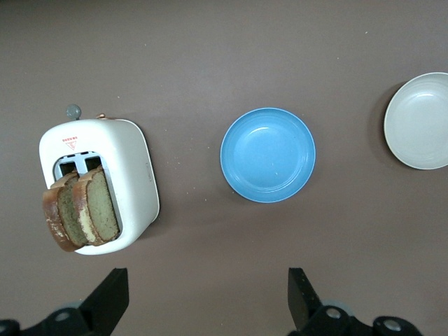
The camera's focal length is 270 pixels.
Q1. The gripper must shift which way to line up with the toaster at column 80, row 145, left or right?
A1. left

Q2. What's the left-right separation from the fingertips to the blue plate at column 268, row 150 (metres)?
A2. 0.100 right

Q3. How far forward of the tool tip is the brown crust at column 54, row 224, along the tool axis (metres)? Number only.
A3. 0.198

Q4. What's the vertical misalignment between the gripper heading and the blue plate at column 268, row 150, seen in the wrist cam (metres)?
A4. 0.070 up

Q5. Is the blue plate at column 268, row 150 beyond where the jaws end up after a 0.9 metres advance along their pointing direction? Yes or no?
A5. No.

